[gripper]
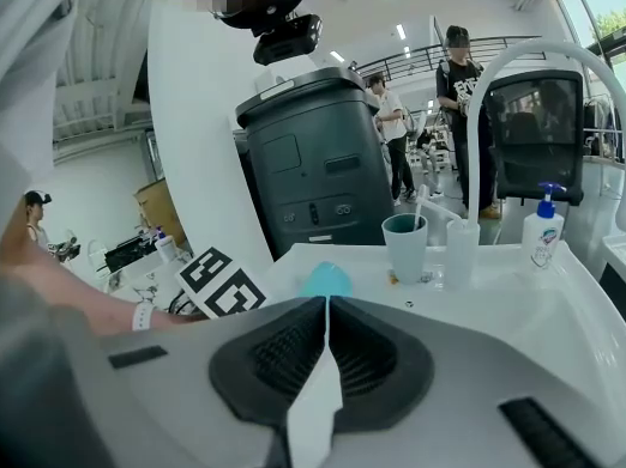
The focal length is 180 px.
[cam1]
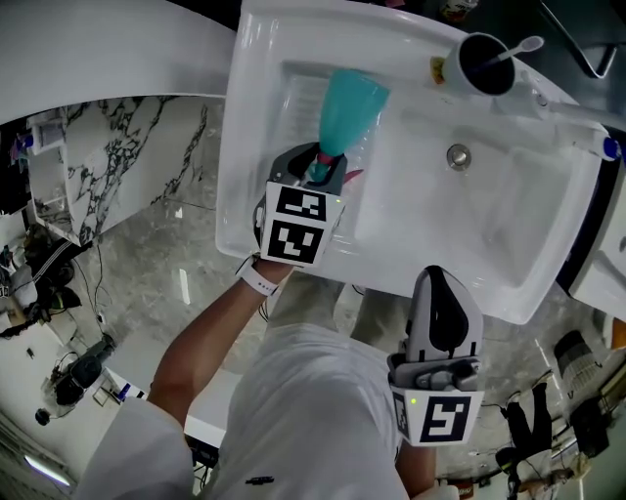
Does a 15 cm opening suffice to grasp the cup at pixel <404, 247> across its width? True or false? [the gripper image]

True

